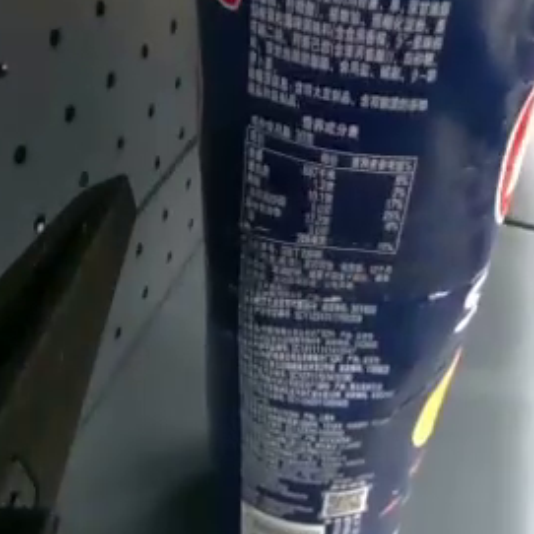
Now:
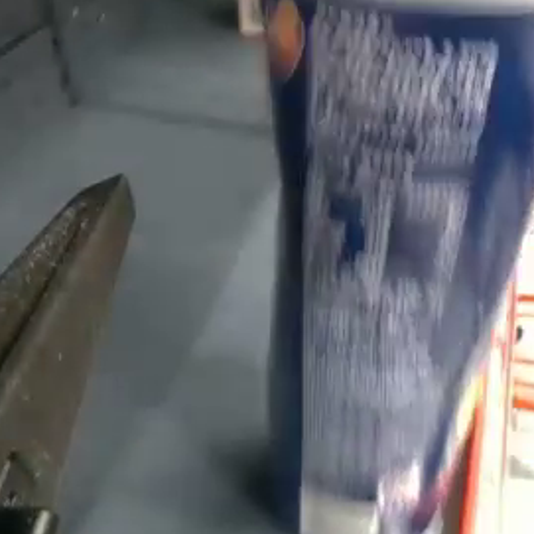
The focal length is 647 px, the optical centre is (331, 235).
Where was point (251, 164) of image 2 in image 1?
hidden
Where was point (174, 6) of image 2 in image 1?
hidden
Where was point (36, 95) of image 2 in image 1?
hidden
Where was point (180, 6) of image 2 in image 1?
hidden
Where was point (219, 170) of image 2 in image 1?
hidden
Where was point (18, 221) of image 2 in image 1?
hidden
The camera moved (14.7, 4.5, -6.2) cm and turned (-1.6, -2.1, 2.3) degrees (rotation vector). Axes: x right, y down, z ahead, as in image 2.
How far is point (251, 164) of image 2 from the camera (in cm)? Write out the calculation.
Same point in image 1: hidden, so can't triangulate
Estimated depth ≈ 43.2 cm
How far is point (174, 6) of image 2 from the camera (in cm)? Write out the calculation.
Same point in image 1: hidden, so can't triangulate
Estimated depth ≈ 59.6 cm
